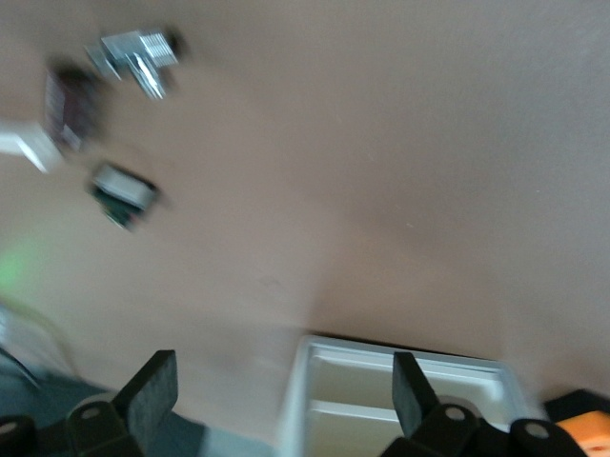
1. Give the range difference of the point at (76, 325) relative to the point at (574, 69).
12 inches
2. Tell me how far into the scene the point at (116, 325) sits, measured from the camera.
21 inches
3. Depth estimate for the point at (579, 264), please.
14 inches
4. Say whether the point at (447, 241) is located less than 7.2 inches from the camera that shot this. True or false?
false
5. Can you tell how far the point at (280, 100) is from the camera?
11 inches
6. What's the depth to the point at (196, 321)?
20 inches
